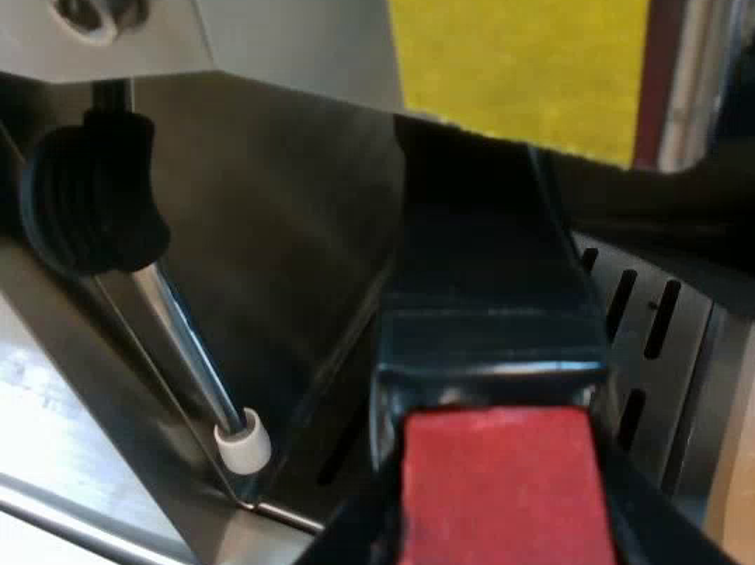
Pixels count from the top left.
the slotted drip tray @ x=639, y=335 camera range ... 28.1 centimeters.
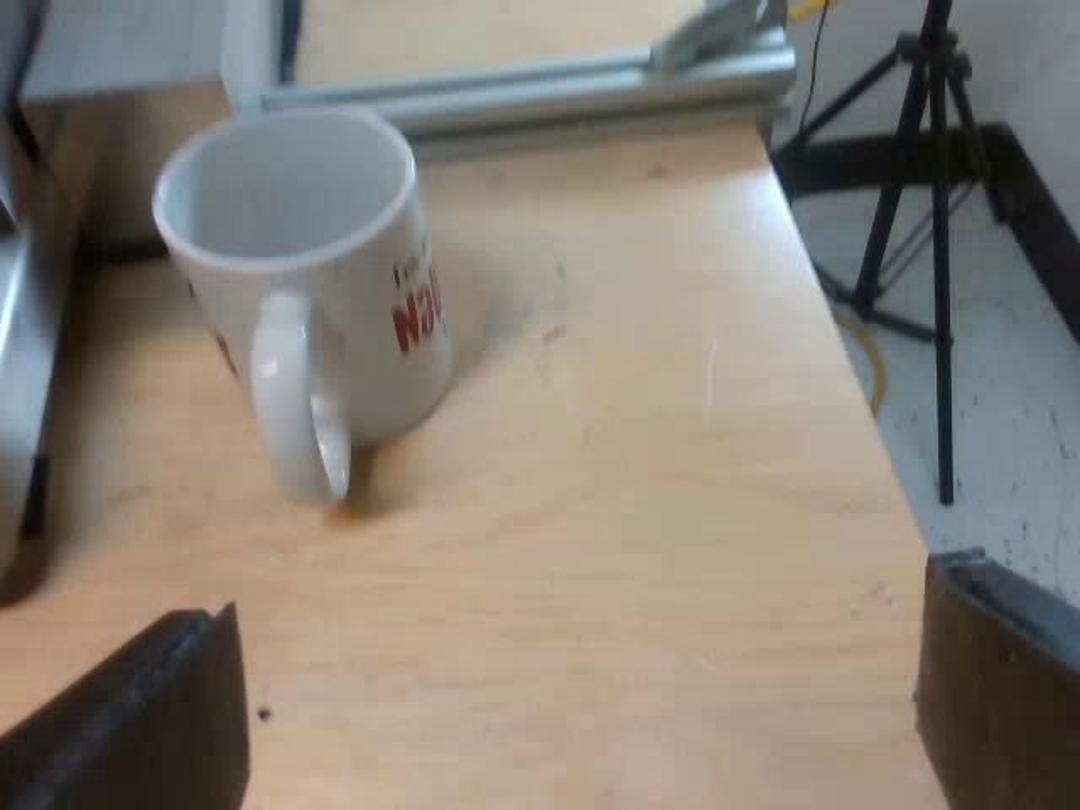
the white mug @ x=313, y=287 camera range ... 30.3 centimeters.
